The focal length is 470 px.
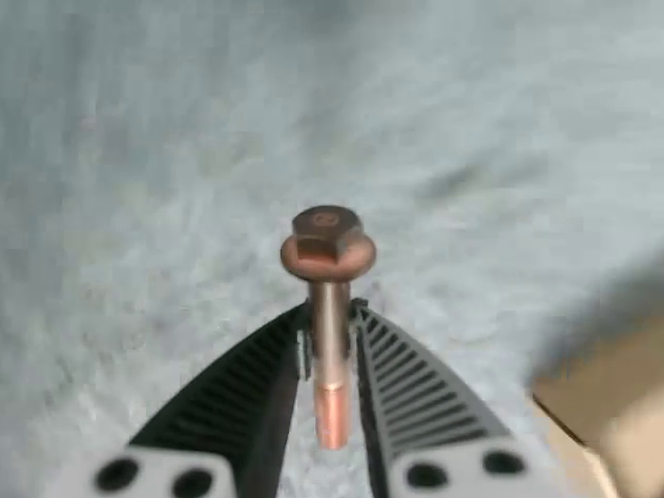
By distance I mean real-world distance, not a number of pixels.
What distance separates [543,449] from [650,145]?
0.17 m

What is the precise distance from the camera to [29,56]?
18.2 centimetres

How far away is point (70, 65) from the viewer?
185 millimetres

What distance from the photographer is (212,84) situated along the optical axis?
193mm

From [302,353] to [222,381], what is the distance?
26mm

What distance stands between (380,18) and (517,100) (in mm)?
70

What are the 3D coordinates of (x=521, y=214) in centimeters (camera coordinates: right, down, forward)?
(9.1, -1.6, 22.7)

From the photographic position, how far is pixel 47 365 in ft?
0.71

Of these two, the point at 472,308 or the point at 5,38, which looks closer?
the point at 5,38

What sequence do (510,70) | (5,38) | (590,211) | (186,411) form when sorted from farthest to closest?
(590,211)
(510,70)
(5,38)
(186,411)

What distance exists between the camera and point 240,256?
21.5cm

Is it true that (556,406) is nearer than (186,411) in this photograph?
No

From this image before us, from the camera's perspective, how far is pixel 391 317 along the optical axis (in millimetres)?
233

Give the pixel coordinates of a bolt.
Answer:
[327, 254]

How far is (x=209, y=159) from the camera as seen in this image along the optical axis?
20.1 centimetres

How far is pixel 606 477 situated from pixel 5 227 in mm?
284

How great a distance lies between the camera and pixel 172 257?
8.31 inches

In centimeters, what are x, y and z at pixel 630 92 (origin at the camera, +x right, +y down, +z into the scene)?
(13.5, -7.1, 21.6)
